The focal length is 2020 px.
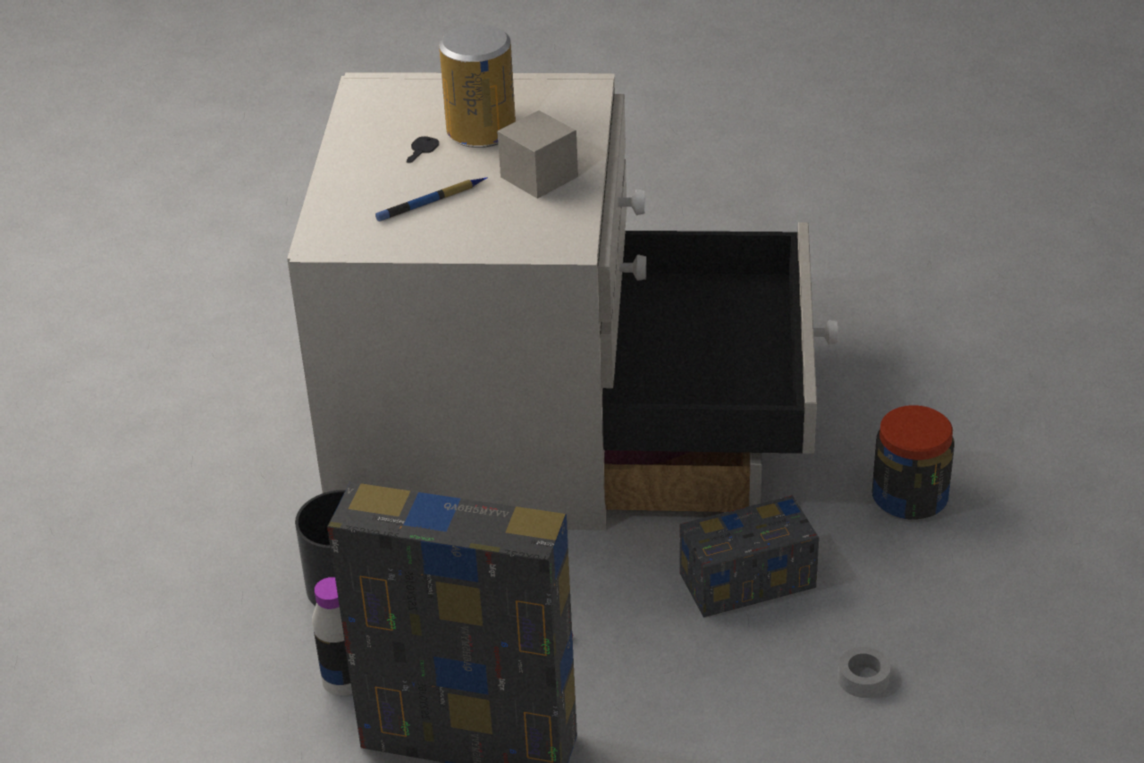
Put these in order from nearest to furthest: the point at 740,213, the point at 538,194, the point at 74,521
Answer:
the point at 538,194
the point at 74,521
the point at 740,213

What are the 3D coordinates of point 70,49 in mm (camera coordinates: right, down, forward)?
(-752, -497, 3022)

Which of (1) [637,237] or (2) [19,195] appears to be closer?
(1) [637,237]

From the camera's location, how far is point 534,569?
172.5cm

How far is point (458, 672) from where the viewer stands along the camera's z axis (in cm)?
183.4

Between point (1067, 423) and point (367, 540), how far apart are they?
90.7 cm

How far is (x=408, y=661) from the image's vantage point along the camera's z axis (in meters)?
1.842

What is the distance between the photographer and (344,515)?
1767mm

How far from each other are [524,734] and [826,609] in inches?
14.73

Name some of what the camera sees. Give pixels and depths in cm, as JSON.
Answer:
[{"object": "block", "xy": [538, 154], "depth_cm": 200.8}]

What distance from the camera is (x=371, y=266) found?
1.964 meters

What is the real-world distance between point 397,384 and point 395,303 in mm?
104

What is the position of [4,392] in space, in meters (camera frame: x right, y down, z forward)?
(-0.672, 0.013, 2.386)

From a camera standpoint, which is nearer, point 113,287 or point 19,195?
point 113,287

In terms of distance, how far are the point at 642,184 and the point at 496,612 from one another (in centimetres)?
103.8

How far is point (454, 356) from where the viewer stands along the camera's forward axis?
6.653 feet

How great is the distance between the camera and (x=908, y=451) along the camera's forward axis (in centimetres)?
210.1

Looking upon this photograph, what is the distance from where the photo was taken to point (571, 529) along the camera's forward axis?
216.8 cm
